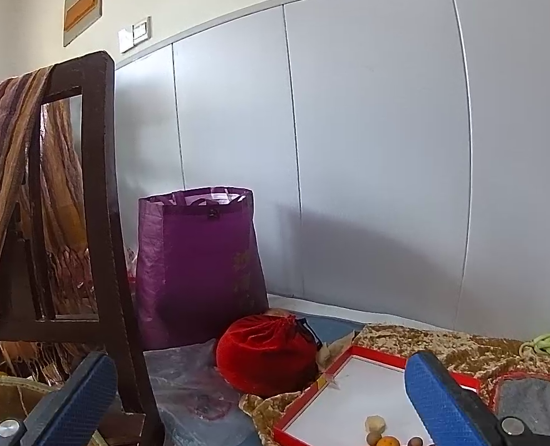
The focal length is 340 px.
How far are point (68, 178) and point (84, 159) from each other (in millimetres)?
90

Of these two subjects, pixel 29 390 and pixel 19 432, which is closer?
pixel 19 432

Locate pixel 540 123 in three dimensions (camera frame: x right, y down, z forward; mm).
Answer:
(505, -202, 487)

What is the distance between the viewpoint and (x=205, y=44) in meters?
0.855

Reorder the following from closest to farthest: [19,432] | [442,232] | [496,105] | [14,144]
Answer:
[19,432] < [14,144] < [496,105] < [442,232]

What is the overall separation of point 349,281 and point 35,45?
7.070 ft

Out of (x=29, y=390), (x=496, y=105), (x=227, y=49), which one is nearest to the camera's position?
(x=29, y=390)

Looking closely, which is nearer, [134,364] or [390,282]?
[134,364]

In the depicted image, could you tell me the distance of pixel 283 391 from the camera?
50.9 cm

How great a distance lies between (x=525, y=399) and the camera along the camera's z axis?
411mm

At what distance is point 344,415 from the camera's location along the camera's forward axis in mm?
461

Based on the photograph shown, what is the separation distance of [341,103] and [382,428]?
24.72 inches

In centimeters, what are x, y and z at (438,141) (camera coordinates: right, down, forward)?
(32.5, -16.7, 61.4)

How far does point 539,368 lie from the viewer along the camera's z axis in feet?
1.565

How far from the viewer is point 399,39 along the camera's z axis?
0.601 m

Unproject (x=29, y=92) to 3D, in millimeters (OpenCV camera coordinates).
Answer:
(-334, -190, 359)

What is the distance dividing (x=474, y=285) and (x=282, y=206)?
49.0 centimetres

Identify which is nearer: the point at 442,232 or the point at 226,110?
the point at 442,232

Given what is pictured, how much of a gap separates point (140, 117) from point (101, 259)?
0.832m

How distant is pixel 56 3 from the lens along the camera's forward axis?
4.236 feet

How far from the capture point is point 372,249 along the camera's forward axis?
2.438 ft

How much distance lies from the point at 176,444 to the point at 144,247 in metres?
0.342

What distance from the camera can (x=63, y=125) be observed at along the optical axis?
1.352 feet
